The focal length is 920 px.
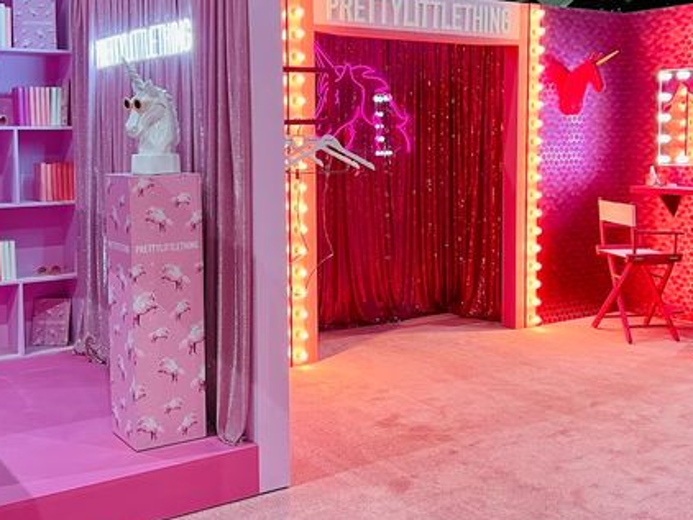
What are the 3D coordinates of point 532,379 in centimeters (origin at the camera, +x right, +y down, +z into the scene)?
(115, 73, 572)

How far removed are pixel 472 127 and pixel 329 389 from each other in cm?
290

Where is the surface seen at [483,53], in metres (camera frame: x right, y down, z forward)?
(1.09, -1.65, 7.22)

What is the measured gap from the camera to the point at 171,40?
14.4ft

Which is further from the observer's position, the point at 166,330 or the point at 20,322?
the point at 20,322

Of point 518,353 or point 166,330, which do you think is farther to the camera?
point 518,353

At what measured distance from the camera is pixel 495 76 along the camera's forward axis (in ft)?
23.8

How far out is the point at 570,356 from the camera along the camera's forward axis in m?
6.28

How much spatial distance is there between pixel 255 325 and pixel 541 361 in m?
2.83

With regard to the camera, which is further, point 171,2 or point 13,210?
point 13,210

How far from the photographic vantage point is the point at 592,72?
23.7ft

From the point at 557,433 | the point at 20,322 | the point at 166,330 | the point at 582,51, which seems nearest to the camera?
the point at 166,330

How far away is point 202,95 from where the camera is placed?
415 centimetres

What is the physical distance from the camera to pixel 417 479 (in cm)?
412

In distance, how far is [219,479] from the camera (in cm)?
388

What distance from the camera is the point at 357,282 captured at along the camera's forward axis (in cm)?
724

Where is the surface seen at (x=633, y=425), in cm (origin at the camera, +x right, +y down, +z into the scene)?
(149, 86, 483)

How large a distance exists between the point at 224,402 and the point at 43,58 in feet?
10.0

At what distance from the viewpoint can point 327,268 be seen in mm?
7072

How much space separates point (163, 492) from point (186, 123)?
167 centimetres

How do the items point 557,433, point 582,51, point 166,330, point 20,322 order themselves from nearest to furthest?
point 166,330 → point 557,433 → point 20,322 → point 582,51

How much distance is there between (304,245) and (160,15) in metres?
2.03

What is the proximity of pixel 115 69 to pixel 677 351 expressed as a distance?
13.8 ft
